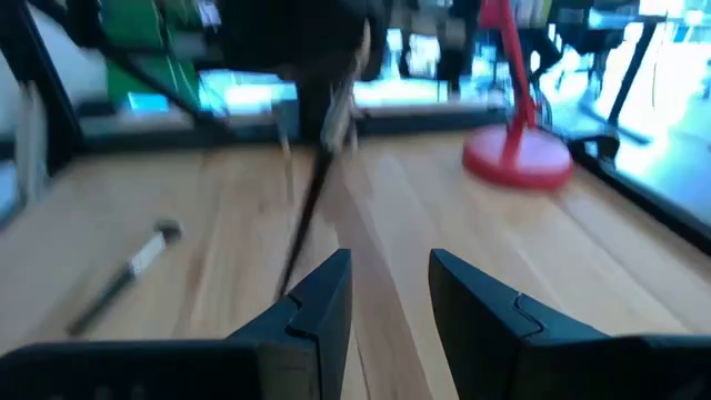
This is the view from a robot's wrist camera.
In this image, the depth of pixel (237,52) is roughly 14cm.
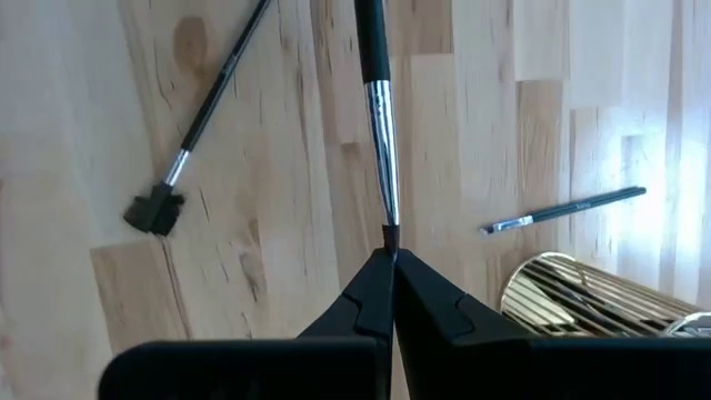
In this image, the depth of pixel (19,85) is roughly 17cm.
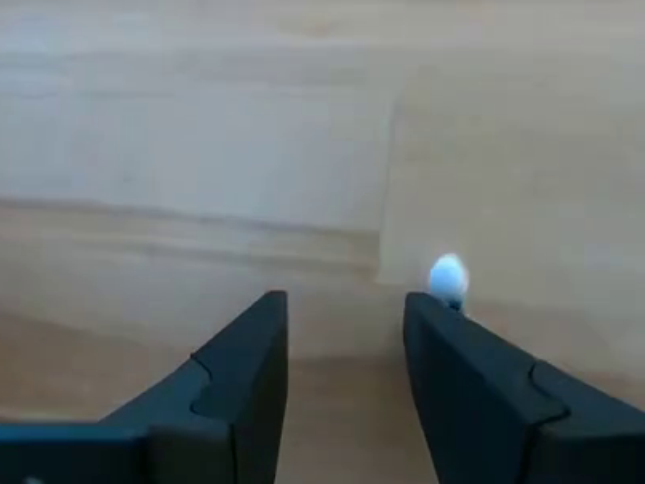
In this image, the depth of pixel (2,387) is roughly 14cm.
